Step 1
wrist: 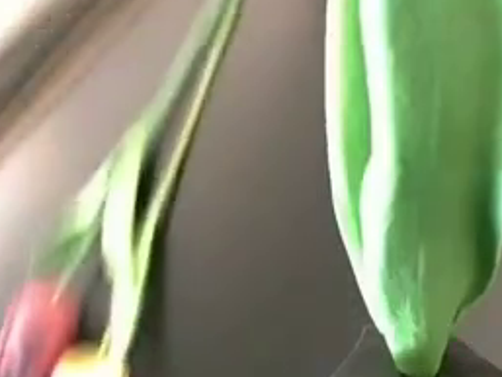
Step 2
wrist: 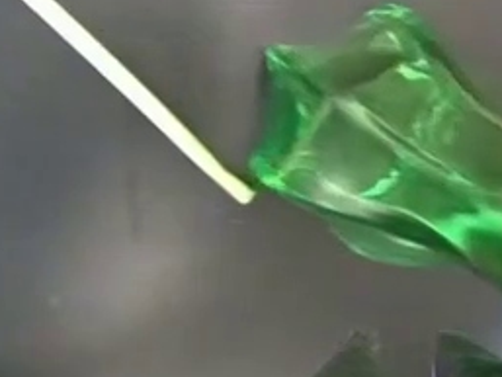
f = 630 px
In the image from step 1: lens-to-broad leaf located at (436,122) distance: 3 inches
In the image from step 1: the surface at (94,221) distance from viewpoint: 16 inches
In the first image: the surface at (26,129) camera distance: 18 inches
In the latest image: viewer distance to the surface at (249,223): 7 inches
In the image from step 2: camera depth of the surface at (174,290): 7 inches
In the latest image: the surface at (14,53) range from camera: 6 inches
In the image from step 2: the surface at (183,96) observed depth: 7 inches
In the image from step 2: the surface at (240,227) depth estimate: 7 inches
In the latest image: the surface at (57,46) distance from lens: 7 inches
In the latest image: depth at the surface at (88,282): 7 inches
